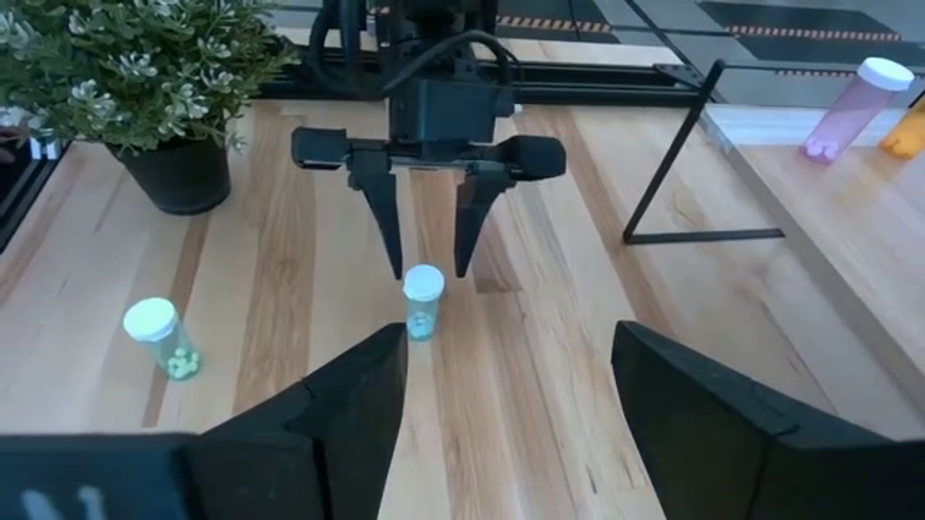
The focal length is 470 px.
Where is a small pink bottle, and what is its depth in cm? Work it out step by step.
Pixel: (885, 78)
Endpoints: (840, 96), (868, 123)
Span in pixels = sqrt((868 - 840)**2 + (123 - 96)**2) = 39 px
Physical span ~ 2.4 cm
Depth = focal length * physical span / span in pixels = 470 * 2.4 / 39 = 28.9 cm
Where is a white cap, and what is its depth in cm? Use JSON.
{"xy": [149, 319], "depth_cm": 27.0}
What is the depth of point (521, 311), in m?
0.38
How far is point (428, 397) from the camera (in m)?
0.33
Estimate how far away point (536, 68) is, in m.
0.62
